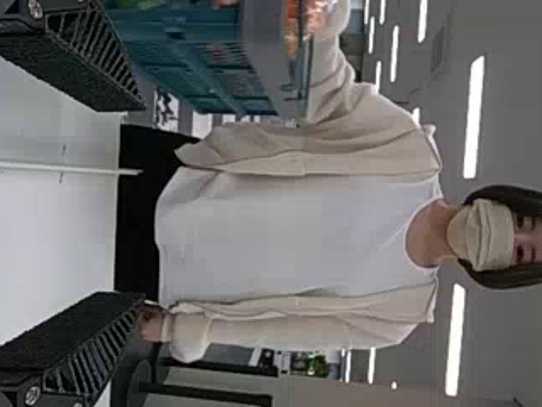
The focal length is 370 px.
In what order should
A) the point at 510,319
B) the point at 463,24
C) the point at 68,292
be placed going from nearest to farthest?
1. the point at 68,292
2. the point at 510,319
3. the point at 463,24

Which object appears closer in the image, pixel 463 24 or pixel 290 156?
pixel 290 156

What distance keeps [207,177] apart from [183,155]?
0.214ft

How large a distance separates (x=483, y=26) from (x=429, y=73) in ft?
5.776

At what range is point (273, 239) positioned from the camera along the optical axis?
0.708 meters

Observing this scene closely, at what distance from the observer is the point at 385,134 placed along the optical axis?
0.714 meters

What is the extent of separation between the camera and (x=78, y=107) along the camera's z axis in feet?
1.771

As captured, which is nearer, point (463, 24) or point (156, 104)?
point (156, 104)

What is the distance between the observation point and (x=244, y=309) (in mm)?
735

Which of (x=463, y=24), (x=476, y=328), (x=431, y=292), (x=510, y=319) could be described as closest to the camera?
(x=431, y=292)

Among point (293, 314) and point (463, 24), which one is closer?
point (293, 314)

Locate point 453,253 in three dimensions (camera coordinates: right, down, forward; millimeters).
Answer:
(386, 106, 773)

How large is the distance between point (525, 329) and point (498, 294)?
1.476 ft

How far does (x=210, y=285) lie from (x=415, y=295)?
424 millimetres

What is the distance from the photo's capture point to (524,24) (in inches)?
118.70

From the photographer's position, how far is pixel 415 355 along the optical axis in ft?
17.378

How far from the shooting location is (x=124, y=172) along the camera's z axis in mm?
597

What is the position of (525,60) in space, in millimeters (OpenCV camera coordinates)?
(2087, -1175, 2955)

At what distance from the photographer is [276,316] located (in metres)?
0.764

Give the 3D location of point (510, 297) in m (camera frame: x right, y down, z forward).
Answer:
(1.929, 0.758, 2.919)

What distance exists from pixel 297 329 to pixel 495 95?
3599mm

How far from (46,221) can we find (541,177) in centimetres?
314.0

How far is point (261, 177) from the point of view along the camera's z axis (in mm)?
708
